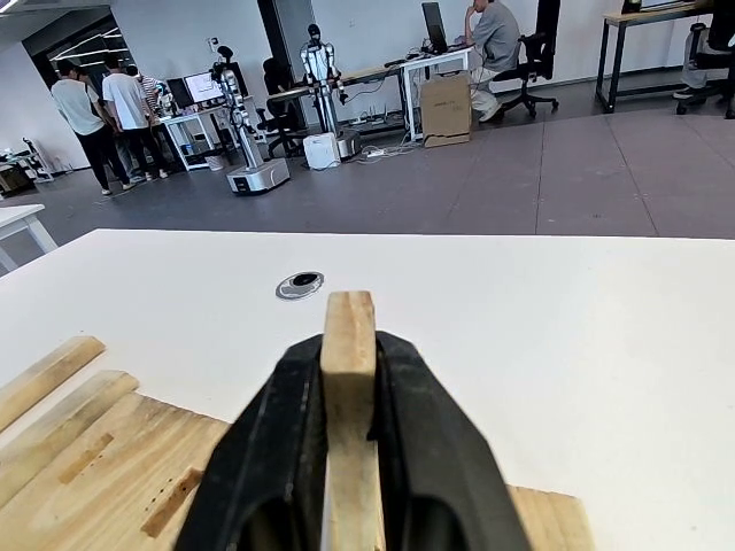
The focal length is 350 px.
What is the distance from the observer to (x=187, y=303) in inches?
15.72

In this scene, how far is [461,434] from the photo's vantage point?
0.061 meters

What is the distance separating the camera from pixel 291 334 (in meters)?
0.311

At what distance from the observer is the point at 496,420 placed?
0.667ft

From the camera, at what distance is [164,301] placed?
41.8 centimetres

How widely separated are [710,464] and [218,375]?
0.311 meters

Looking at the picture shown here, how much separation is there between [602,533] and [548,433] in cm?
5.0

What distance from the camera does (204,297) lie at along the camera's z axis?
1.310ft

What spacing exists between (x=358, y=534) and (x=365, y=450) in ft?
0.125

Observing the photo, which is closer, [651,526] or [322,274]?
[651,526]

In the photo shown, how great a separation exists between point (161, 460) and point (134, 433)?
35 millimetres

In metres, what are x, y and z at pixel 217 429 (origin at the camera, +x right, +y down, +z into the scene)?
(-0.084, 0.072, 0.206)

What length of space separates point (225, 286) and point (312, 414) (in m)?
0.376

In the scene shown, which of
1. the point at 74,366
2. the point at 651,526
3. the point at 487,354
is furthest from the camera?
the point at 74,366

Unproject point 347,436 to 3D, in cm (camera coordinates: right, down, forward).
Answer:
(-0.3, 3.1, 8.3)

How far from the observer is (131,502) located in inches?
7.08

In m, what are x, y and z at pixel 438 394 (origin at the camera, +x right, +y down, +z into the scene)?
(0.015, 0.017, 0.067)

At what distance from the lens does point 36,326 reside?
0.448 metres

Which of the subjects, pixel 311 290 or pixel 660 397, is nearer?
pixel 660 397

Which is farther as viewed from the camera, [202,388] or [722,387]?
[202,388]

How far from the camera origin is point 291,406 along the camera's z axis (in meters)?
0.066

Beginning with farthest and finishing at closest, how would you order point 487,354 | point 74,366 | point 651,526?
1. point 74,366
2. point 487,354
3. point 651,526
